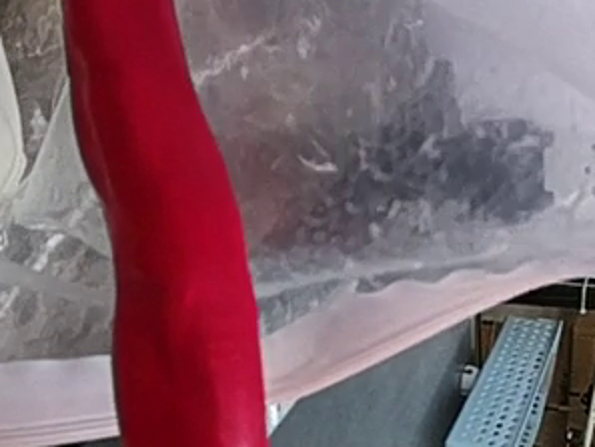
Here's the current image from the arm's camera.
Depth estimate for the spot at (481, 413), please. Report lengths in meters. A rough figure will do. about 0.80 m
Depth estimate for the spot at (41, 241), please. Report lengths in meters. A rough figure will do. about 0.28 m
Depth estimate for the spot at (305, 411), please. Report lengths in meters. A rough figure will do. about 0.49 m
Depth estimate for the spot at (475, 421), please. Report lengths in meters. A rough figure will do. about 0.79 m
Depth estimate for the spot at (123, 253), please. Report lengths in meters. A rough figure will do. about 0.09 m
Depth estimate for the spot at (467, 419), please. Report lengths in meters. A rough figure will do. about 0.80 m
